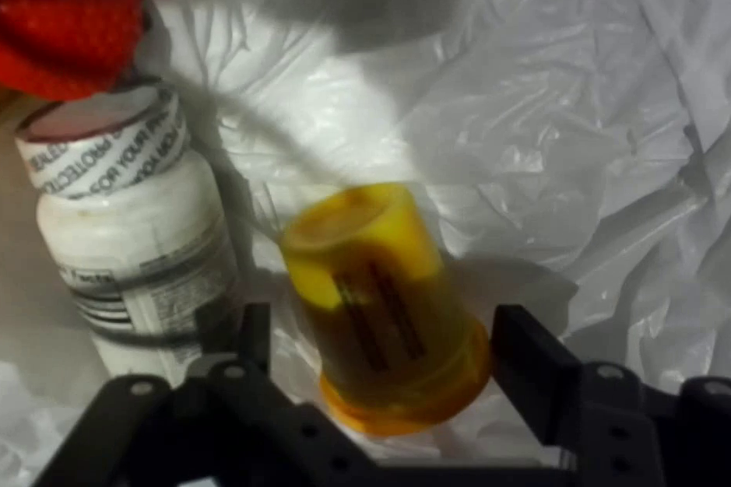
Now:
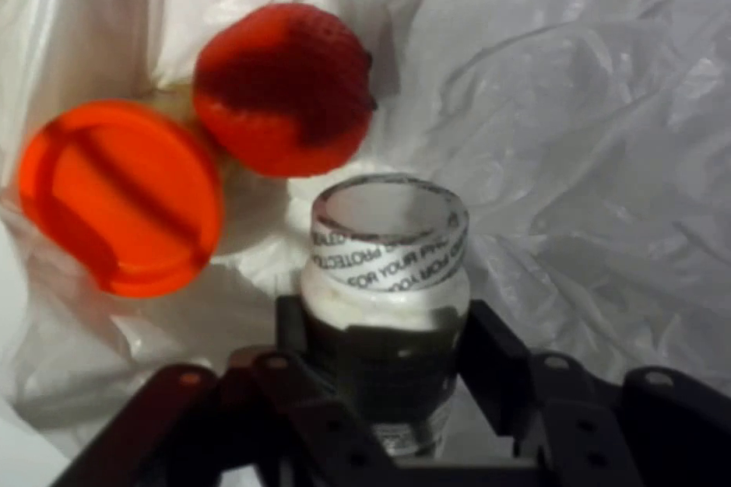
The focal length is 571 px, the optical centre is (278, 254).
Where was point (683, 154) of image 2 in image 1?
[466, 78]
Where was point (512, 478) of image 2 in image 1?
on the gripper
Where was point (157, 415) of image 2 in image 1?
on the gripper
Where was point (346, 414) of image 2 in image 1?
on the gripper
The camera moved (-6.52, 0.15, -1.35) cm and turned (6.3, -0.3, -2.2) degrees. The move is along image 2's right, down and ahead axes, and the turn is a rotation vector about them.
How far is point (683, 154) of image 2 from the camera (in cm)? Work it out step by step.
Same point in image 1: (466, 78)
Lens distortion: small
Without the rotation = (466, 78) rotated by (-6.3, 0.3, 2.2) degrees = (470, 152)
Disparity in x = 470 - 683 = -213 px
Pixels from centre = 470 - 278 = 192 px
Depth = (focal length · move right - pixels from centre · move ahead) / disparity = (571 · (-6.52) - 192 · (-1.35)) / (-213) = (-3722.92 - (-259.2)) / (-213) = -3463.72 / (-213) = 16.3 cm
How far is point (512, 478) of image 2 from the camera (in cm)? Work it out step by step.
Same point in image 1: it moves with the camera, so can't triangulate
Depth ≈ 9.3 cm
